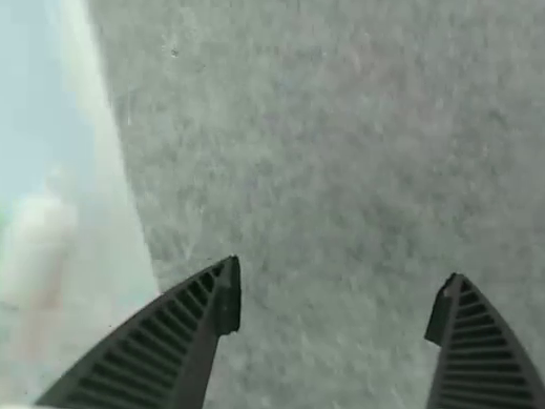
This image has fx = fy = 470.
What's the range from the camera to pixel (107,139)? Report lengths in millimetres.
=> 294 mm.
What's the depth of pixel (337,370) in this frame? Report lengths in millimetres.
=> 256 mm.
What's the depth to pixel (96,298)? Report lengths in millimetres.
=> 270 mm.
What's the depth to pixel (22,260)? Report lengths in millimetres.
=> 277 mm.
